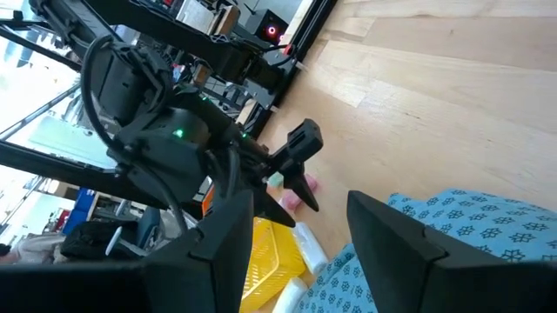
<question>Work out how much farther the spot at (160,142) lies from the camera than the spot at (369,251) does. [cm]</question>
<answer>14.3 centimetres.</answer>
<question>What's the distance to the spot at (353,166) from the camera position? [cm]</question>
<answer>37.1 centimetres.</answer>
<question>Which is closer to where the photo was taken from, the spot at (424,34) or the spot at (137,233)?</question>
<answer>The spot at (424,34).</answer>
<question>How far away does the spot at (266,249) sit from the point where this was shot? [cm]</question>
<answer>45.6 centimetres.</answer>
